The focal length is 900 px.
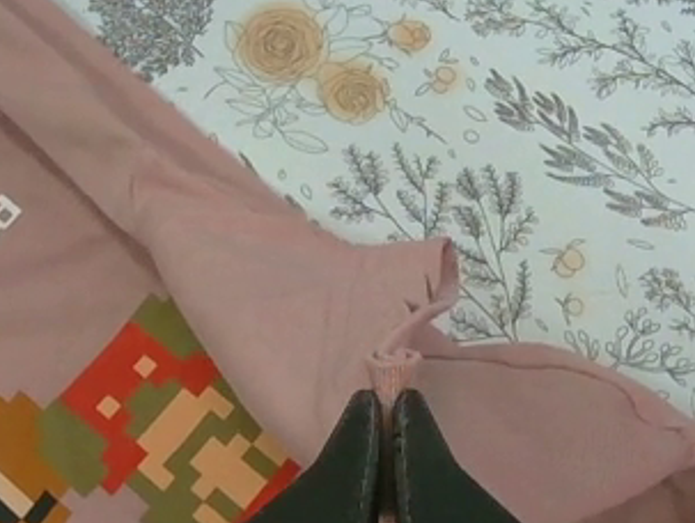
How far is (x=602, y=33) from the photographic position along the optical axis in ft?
1.329

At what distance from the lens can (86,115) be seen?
35.4cm

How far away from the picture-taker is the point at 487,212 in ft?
1.232

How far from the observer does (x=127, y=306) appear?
362 millimetres

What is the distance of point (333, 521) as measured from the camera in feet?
0.296

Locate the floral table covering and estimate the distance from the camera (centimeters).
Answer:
(581, 81), 39.7 centimeters

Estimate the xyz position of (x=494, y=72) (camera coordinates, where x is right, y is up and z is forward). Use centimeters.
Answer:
(6.5, 8.4, 40.0)

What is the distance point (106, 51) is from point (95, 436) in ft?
0.501

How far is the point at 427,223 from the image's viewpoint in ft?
1.228

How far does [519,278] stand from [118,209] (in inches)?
6.34

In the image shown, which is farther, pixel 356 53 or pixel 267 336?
pixel 356 53

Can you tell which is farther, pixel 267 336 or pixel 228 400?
pixel 228 400

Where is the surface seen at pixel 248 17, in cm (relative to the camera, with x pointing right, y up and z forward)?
(-4.4, 11.0, 41.4)

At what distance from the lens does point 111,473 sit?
0.339 meters

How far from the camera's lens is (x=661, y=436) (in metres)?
0.300

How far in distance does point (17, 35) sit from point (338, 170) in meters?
0.138

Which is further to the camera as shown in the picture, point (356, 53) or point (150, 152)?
point (356, 53)

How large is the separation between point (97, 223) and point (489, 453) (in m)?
0.187
